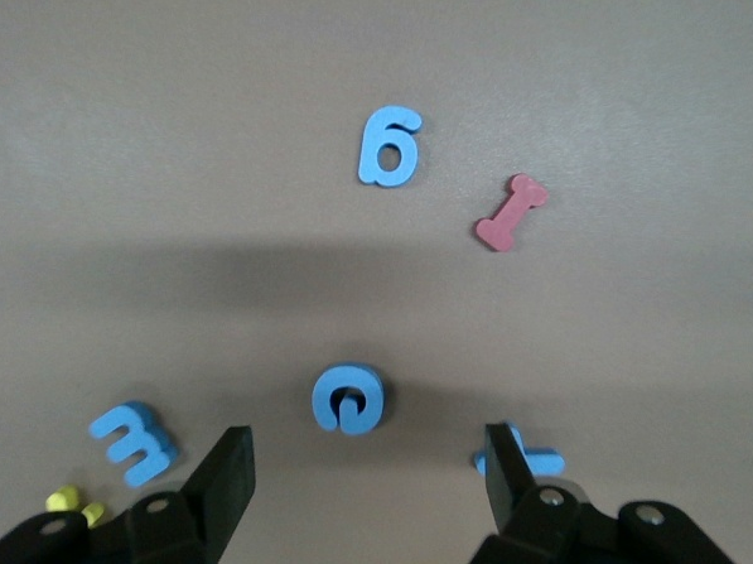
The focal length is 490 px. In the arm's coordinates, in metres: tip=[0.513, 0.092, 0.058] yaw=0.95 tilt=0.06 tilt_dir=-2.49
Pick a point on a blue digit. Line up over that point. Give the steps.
Blue digit: at (391, 128)
Going straight down, the gripper lands at: (382, 390)
Offset right in the image ~ 0.006 m
Offset up in the image ~ 0.112 m
Image right, in the arm's axes = (cos(yaw), sin(yaw)) = (cos(0.95), sin(0.95)) = (0.582, 0.813)
Image up, in the arm's axes = (-sin(yaw), cos(yaw)) = (-0.813, 0.582)
Move = offset right * image right + offset up * image up = 0.006 * (0.582, 0.813) + 0.112 * (-0.813, 0.582) = (-0.088, 0.070) m
Target = tip + move = (0.513, 0.092) + (-0.088, 0.070) = (0.425, 0.162) m
Distance to move = sqrt((-0.088)**2 + 0.070**2) = 0.112 m
Lined up before the move (within 0.02 m)? 0.112 >= 0.02, so no
